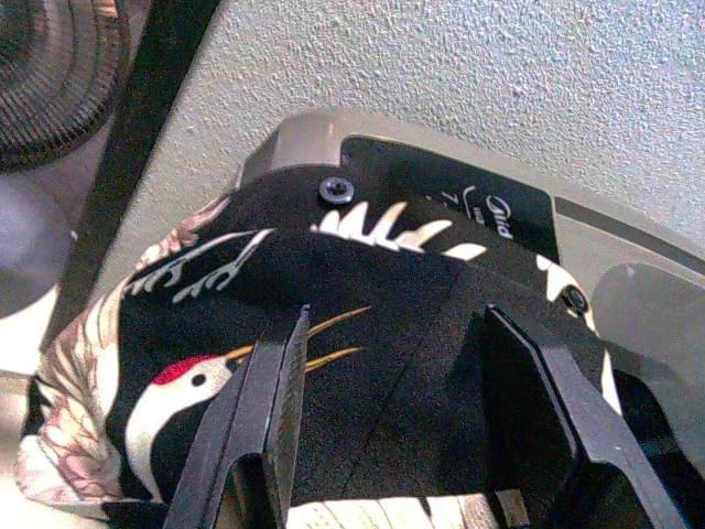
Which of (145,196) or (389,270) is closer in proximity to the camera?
(389,270)

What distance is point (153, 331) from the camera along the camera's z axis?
12.9 centimetres

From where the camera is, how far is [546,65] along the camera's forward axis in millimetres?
333

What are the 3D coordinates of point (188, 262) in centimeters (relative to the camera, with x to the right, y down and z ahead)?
(-5.2, 0.1, 14.1)

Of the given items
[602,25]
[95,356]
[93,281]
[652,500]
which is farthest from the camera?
[93,281]

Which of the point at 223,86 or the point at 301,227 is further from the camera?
the point at 223,86

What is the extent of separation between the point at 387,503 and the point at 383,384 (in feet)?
0.08

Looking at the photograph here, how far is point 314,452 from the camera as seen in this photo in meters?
0.10

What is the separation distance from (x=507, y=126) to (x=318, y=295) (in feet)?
1.01

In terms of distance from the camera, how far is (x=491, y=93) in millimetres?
346

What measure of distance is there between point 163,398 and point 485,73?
319mm

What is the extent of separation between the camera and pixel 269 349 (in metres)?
0.09

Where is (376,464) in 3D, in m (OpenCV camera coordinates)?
(0.005, 0.045, 0.099)

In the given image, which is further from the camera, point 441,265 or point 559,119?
point 559,119

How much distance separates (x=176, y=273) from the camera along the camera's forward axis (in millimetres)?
139

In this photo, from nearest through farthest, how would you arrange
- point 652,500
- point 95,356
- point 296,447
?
point 652,500, point 296,447, point 95,356

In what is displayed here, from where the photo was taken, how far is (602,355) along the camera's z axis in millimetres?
124

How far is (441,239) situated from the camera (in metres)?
0.14

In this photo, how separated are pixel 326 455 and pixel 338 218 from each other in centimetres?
7.4

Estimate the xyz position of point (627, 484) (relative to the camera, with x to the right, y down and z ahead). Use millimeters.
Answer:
(40, 33, 65)

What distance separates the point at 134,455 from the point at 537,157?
0.38 metres

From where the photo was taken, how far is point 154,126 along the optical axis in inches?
13.87

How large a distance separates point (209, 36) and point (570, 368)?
31.3 cm
